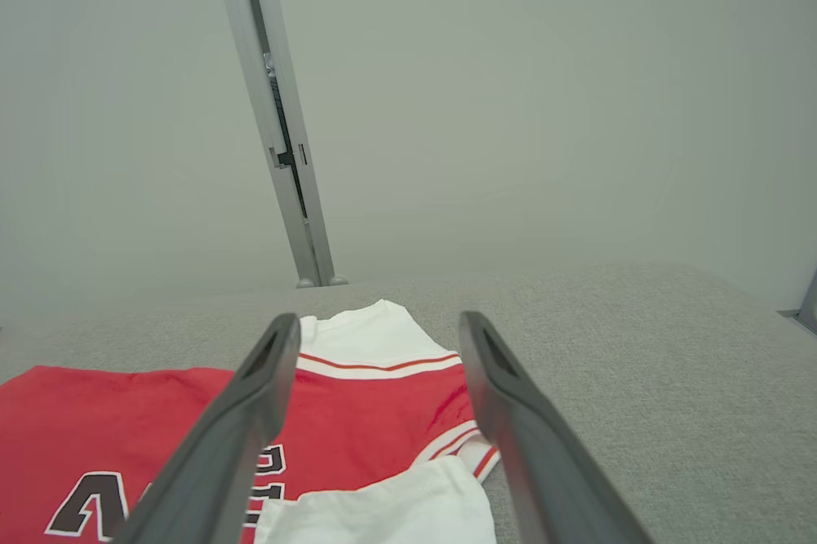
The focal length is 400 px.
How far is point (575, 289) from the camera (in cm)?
41.8
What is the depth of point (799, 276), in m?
0.731
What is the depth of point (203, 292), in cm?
86.9
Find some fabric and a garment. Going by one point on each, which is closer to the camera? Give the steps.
Fabric: pixel (399, 532), depth ≈ 20.6 cm
Garment: pixel (76, 433), depth ≈ 31.0 cm
Comparison: 20.6 < 31.0
Answer: fabric
